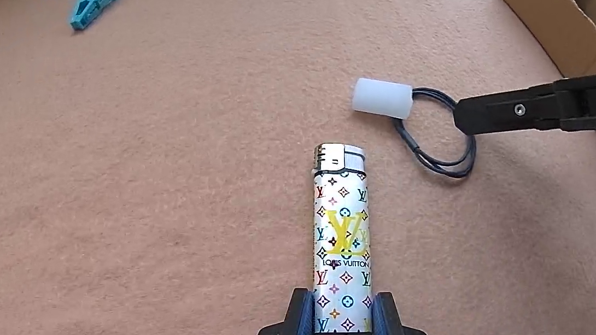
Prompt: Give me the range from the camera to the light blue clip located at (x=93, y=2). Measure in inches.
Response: 6.2 inches

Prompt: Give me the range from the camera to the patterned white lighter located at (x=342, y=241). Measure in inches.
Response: 5.0 inches

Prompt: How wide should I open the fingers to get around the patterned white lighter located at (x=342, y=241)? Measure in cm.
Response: 2.1 centimeters

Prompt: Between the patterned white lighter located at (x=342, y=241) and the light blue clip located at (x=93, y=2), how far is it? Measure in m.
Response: 0.245 meters

